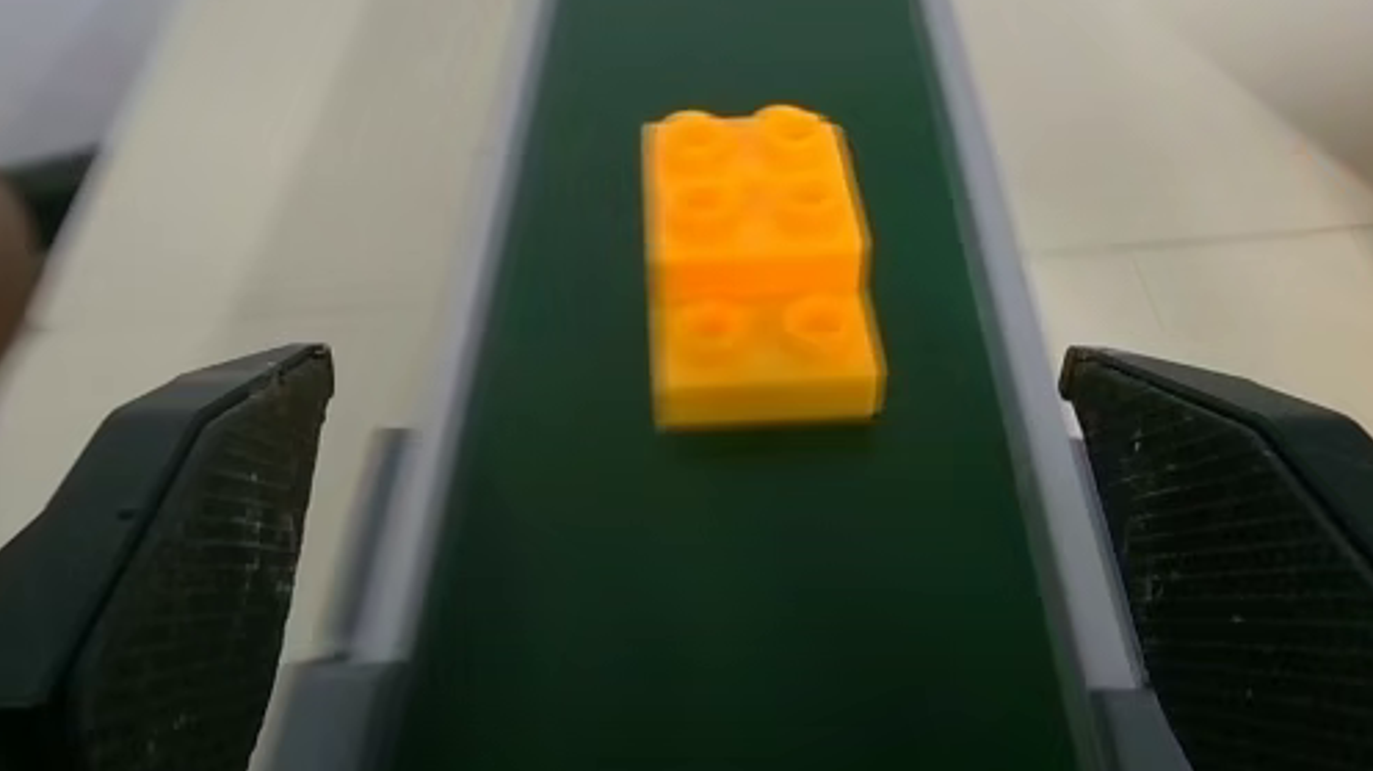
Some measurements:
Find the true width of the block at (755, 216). The block at (755, 216): about 2.7 centimetres.
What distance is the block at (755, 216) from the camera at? Its depth is about 14.2 centimetres.
